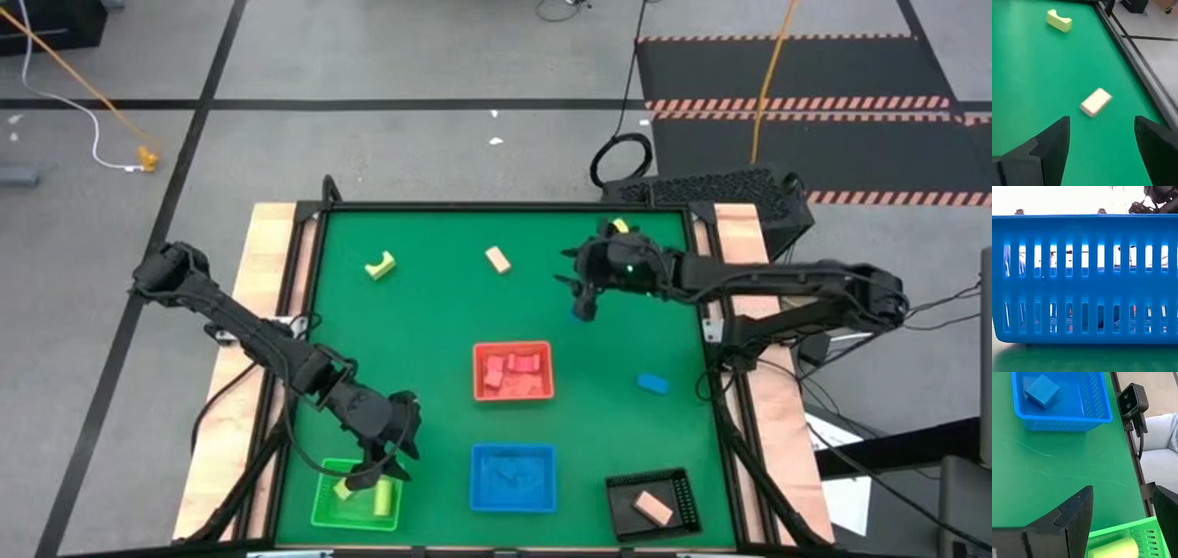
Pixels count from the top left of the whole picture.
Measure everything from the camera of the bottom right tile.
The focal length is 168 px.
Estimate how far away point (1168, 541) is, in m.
0.087
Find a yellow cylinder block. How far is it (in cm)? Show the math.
Location: (1113, 548)
Edge pixels: (1095, 547), (1137, 547)
Apparent size = 1137 − 1095 = 42 px
Physical size ≈ 5.3 cm
Depth = focal length × physical size / apparent size = 168 × 5.3 / 42 = 21.2 cm
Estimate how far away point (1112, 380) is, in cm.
31.4
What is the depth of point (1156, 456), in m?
0.696
